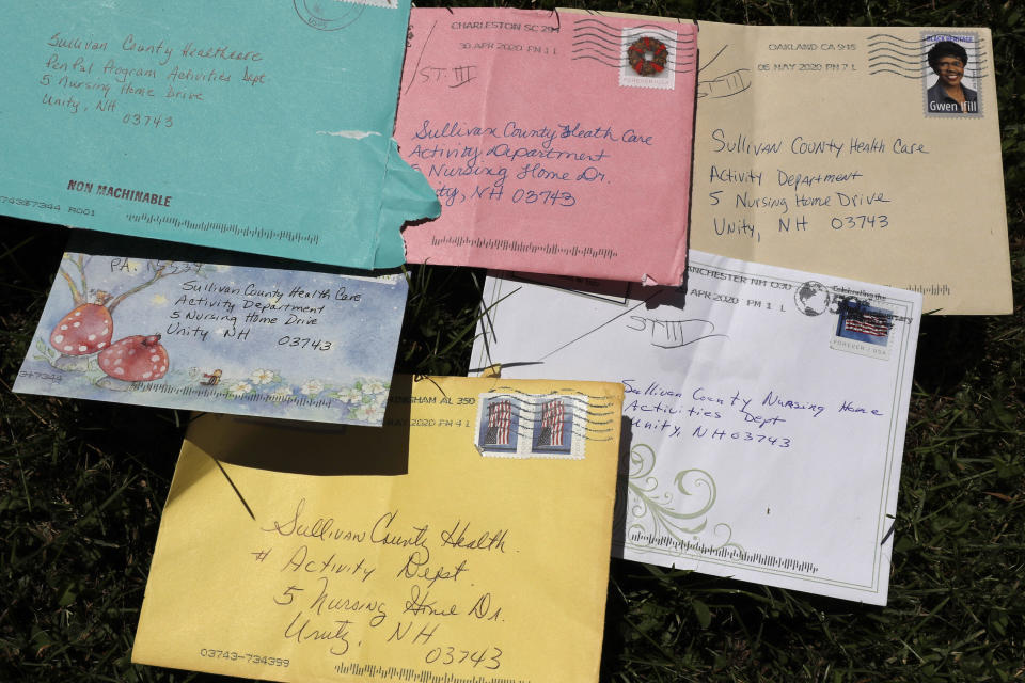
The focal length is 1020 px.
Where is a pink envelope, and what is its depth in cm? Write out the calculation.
Position in the image: (551, 141)
Endpoints: (404, 79), (688, 196)
Apparent size = √((688 - 404)² + (196 - 79)²) = 307 px
True size ≈ 12.5 cm
Depth = focal length · true size / apparent size = 1020 · 12.5 / 307 = 41.5 cm
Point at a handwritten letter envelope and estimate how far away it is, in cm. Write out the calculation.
Position in the image: (740, 414)
Endpoints: (490, 280), (894, 501)
Apparent size = √((894 - 490)² + (501 - 280)²) = 460 px
True size ≈ 18.6 cm
Depth = focal length · true size / apparent size = 1020 · 18.6 / 460 = 41.2 cm
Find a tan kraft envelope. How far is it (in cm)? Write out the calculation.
Position in the image: (854, 160)
Endpoints: (697, 90), (1005, 227)
Apparent size = √((1005 - 697)² + (227 - 90)²) = 337 px
True size ≈ 13.9 cm
Depth = focal length · true size / apparent size = 1020 · 13.9 / 337 = 42.1 cm
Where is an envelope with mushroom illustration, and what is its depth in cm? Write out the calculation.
Position in the image: (216, 334)
Endpoints: (40, 321), (395, 347)
Apparent size = √((395 - 40)² + (347 - 321)²) = 356 px
True size ≈ 13.8 cm
Depth = focal length · true size / apparent size = 1020 · 13.8 / 356 = 39.5 cm
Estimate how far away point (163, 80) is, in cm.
40.4
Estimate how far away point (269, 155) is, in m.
0.400
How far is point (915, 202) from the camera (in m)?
0.418
